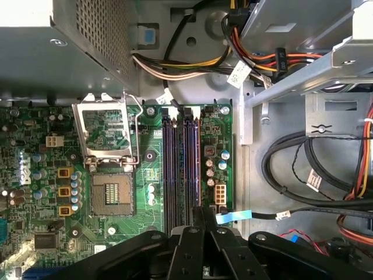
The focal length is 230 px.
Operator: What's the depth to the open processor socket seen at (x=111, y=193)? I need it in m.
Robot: 0.224 meters.
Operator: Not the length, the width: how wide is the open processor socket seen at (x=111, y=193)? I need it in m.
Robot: 0.040 meters.
